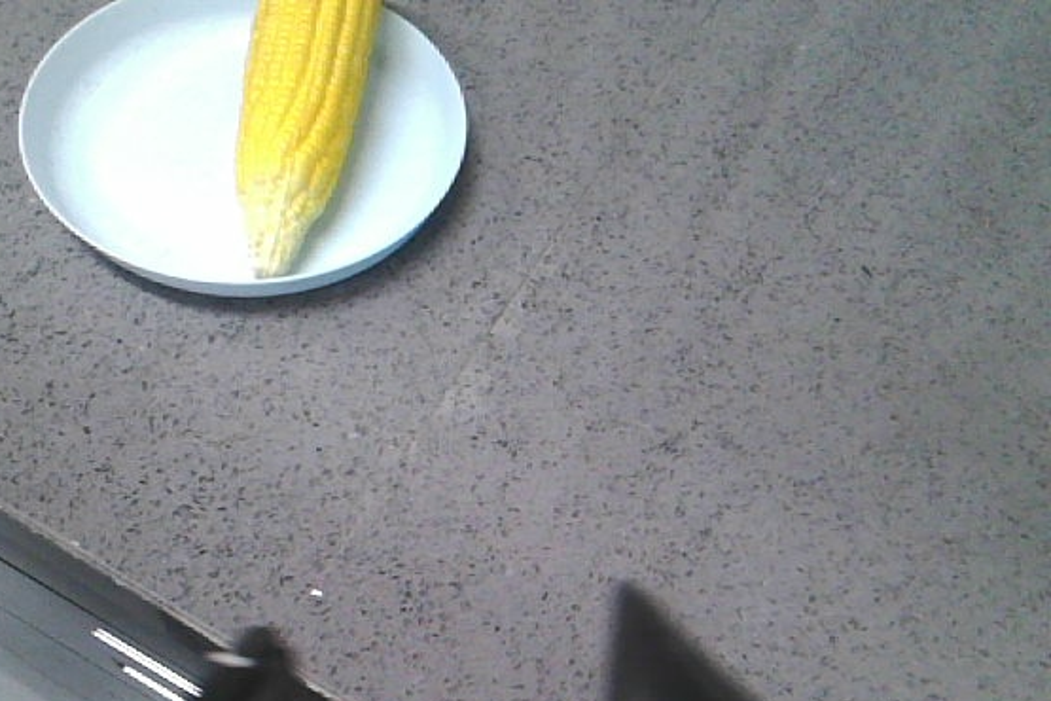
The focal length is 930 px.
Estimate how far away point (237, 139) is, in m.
0.376
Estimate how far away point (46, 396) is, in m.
0.343
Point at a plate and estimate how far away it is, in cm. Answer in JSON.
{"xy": [131, 103], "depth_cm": 41.8}
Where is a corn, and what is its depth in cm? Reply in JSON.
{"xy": [307, 57], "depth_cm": 37.9}
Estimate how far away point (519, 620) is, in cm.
31.5
